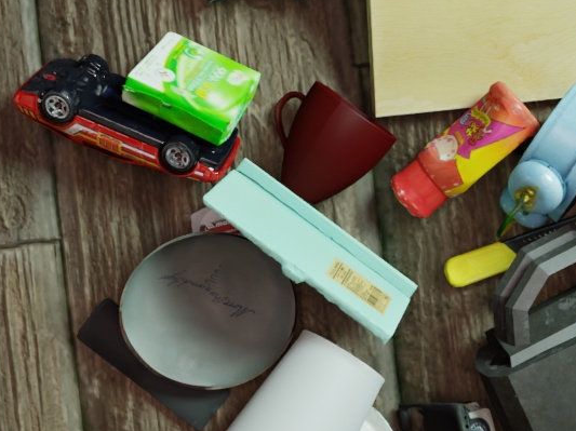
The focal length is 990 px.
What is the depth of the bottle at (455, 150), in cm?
86.4
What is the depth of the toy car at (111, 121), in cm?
85.8
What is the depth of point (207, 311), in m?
0.825
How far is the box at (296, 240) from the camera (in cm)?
83.3
